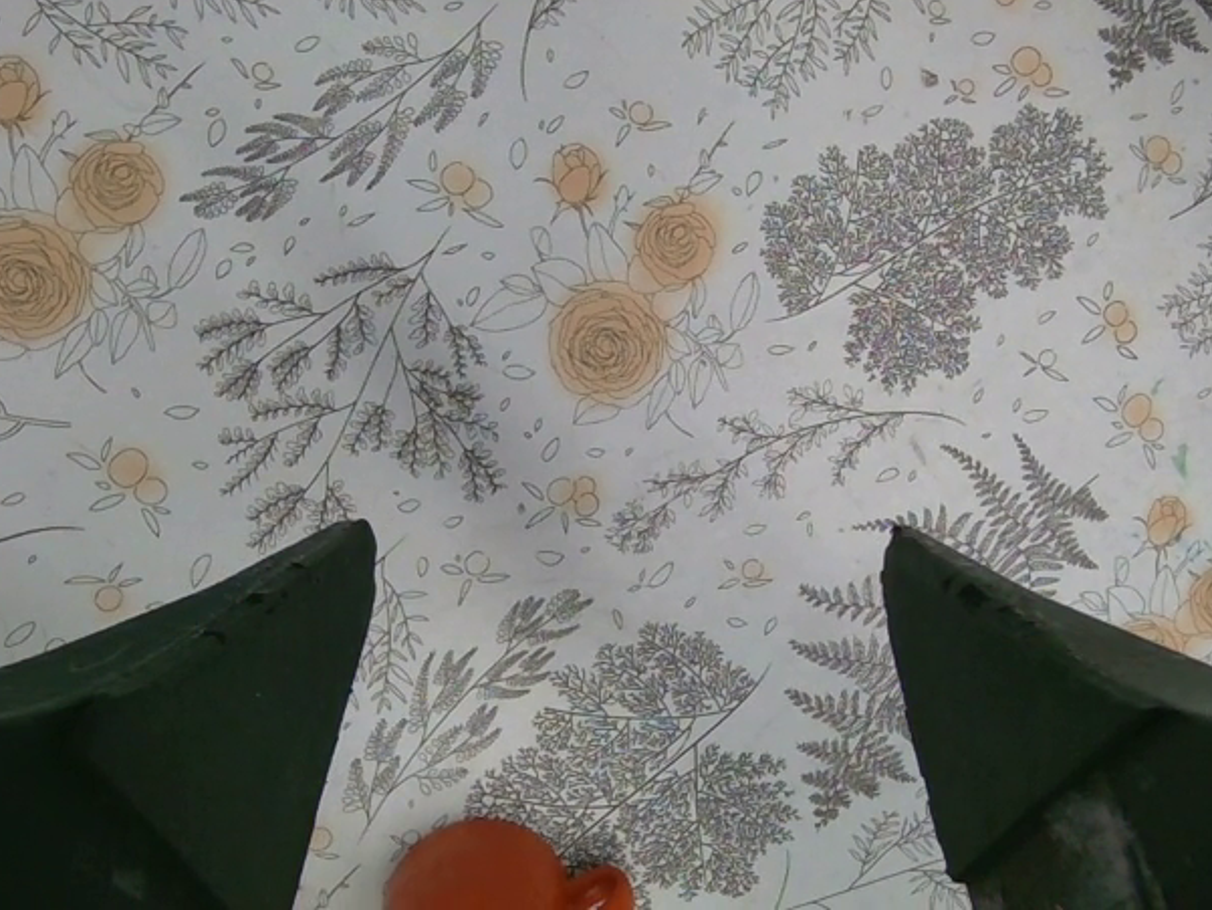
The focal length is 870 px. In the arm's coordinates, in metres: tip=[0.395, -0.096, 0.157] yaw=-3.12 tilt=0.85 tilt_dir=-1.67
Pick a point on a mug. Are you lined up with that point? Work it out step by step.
Mug: at (478, 868)
Where the gripper would land if it went straight down: (572, 478)
Error right in the image ≈ -0.031 m
Error up in the image ≈ -0.123 m
Image right, in the arm's axes = (cos(yaw), sin(yaw)) = (cos(-3.12), sin(-3.12)) = (-1.000, -0.022)
Image up, in the arm's axes = (-sin(yaw), cos(yaw)) = (0.022, -1.000)
Move = error right × image right + error up × image up = -0.031 × (-1.000, -0.022) + (-0.123) × (0.022, -1.000) = (0.028, 0.124) m
New position = tip + move = (0.395, -0.096) + (0.028, 0.124) = (0.423, 0.028) m
Distance to move = √(0.028² + 0.124²) = 0.127 m
Lined up (within 0.02 m)? 0.127 ≥ 0.02, so no
